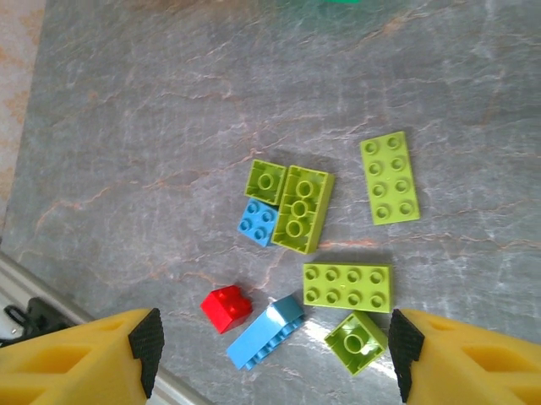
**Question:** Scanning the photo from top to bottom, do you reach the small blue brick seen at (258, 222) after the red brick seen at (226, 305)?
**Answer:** no

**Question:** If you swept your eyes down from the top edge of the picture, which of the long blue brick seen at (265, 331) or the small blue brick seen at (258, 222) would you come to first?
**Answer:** the small blue brick

